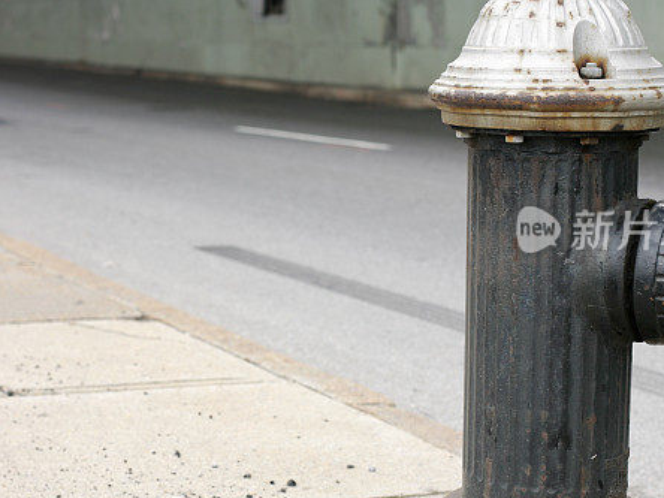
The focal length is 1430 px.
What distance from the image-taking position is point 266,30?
25.0 meters

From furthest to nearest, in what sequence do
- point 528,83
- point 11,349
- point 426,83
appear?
1. point 426,83
2. point 11,349
3. point 528,83

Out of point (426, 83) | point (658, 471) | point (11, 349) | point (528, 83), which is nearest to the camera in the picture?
point (528, 83)

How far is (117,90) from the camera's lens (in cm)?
2501

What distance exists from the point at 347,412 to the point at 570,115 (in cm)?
214

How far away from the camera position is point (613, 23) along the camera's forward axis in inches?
120

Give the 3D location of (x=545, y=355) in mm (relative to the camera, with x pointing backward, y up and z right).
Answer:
(-3071, -225, 451)

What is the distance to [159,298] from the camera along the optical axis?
7367mm

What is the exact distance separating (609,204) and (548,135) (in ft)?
0.67

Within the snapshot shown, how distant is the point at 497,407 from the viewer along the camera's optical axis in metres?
3.14

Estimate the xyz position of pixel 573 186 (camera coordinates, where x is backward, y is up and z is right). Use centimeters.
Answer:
(-303, 13, 50)

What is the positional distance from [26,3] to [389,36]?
1636 cm

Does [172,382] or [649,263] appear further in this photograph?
[172,382]

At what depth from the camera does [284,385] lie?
5221mm

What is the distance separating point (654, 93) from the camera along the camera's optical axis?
9.87 ft

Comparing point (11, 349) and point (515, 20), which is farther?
point (11, 349)

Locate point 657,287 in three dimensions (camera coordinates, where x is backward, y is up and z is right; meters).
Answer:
(-3.02, -0.08, 0.67)

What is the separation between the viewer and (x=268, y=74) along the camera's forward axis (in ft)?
82.3

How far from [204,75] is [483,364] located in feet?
80.1

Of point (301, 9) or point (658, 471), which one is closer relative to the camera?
point (658, 471)

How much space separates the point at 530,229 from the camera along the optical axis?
9.97ft

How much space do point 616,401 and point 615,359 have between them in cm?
10

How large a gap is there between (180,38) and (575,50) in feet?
83.7
